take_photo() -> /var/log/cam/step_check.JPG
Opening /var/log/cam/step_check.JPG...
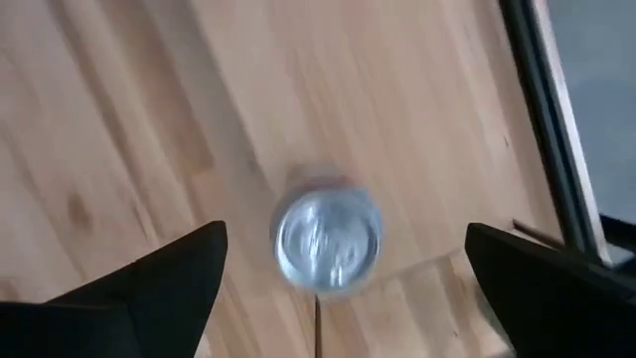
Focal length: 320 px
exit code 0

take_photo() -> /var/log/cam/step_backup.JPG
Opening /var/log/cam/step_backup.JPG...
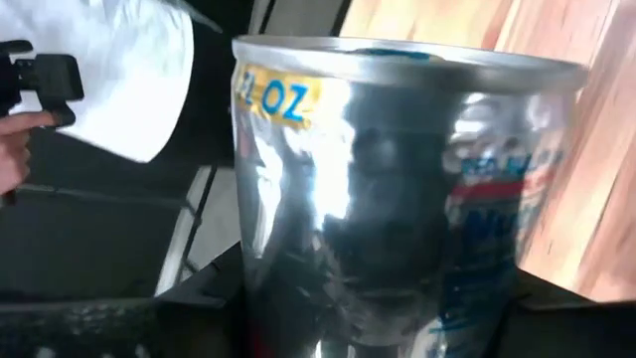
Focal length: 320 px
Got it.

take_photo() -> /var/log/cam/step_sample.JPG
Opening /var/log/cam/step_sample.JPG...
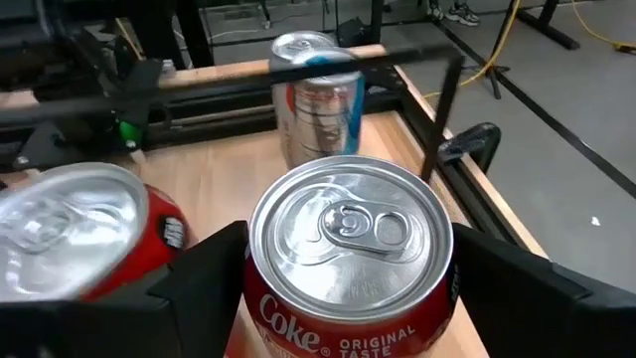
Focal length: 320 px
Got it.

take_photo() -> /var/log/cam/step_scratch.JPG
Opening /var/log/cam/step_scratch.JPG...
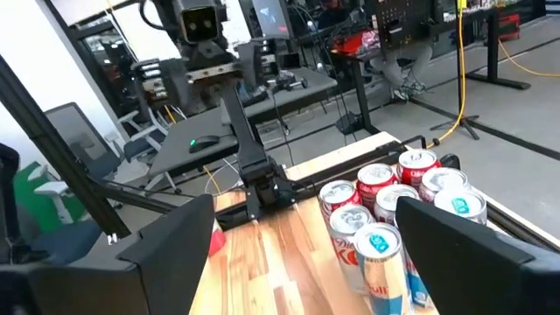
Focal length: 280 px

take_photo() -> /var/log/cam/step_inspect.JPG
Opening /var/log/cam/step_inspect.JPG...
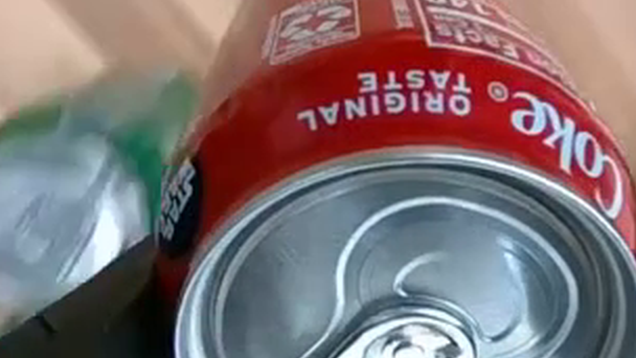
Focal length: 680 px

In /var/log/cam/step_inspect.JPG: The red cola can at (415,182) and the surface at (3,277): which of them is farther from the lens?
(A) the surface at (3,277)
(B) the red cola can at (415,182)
A

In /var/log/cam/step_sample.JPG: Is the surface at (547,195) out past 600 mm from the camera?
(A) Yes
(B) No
A

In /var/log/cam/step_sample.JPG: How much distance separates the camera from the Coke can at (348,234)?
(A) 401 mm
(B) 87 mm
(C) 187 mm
B

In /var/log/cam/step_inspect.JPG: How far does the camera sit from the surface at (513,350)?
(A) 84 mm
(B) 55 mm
A

